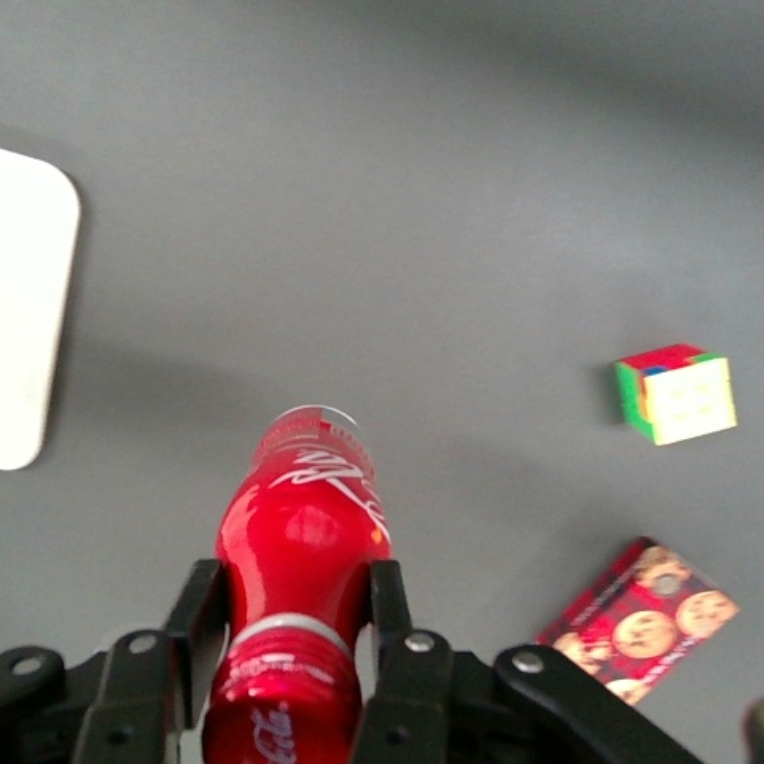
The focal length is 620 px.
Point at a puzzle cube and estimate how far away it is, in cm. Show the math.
Pixel: (675, 389)
Edges: (667, 347), (685, 438)
Apparent size = √((685 − 667)² + (438 − 347)²) = 93 px
Physical size ≈ 7.4 cm
Distance from the camera = focal length × physical size / apparent size = 620 × 7.4 / 93 = 49.3 cm
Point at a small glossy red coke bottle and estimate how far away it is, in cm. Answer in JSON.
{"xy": [304, 529], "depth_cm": 15.4}
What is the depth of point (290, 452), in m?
0.204
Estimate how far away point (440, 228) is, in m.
0.481
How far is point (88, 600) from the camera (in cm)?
58.4
